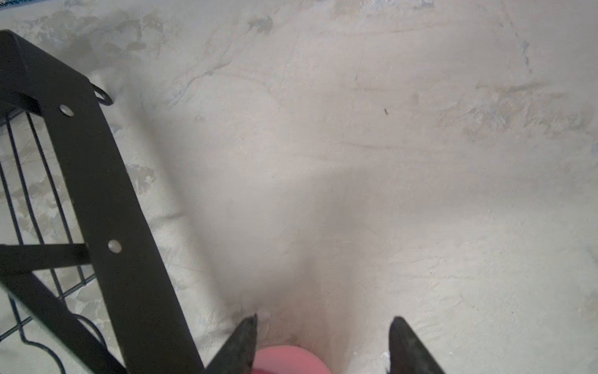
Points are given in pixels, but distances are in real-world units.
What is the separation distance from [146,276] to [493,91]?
10.62 inches

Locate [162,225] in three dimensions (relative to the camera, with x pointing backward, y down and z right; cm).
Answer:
(-22.2, 2.8, -10.7)

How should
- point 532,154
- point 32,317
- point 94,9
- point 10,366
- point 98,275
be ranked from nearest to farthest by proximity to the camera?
point 32,317
point 98,275
point 532,154
point 10,366
point 94,9

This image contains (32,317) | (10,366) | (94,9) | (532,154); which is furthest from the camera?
(94,9)

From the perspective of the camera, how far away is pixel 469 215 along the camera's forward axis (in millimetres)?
180

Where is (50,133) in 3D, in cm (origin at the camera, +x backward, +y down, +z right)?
(-17.1, -3.0, -14.6)

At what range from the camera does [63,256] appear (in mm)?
143

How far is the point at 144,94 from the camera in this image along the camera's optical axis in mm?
249

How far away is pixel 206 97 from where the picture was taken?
0.777 ft

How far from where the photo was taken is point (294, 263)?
0.200 m

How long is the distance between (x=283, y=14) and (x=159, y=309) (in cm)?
23.3

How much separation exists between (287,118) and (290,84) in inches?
1.10

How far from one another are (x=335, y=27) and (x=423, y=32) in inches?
2.89

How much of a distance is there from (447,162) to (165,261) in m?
0.227

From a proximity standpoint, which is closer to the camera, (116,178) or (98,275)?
(98,275)

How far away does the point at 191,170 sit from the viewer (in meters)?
0.227

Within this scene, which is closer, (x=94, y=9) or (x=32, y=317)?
(x=32, y=317)

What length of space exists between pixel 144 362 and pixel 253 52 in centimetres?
21.8

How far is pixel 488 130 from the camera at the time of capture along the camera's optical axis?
0.187 m

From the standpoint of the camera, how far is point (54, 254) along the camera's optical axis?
13.9 cm

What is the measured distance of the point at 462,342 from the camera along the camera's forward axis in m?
0.169

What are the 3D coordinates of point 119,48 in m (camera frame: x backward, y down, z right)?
(-0.264, -0.120, -0.166)
